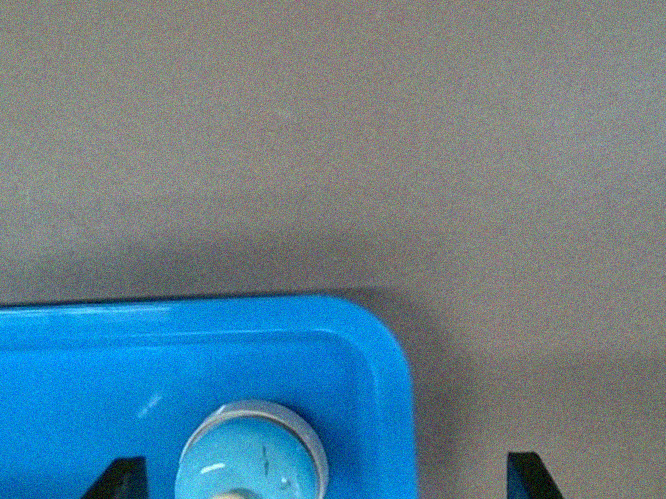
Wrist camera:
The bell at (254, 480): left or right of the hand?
left

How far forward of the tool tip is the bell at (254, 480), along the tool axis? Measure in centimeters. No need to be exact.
7

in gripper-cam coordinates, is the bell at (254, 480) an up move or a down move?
down

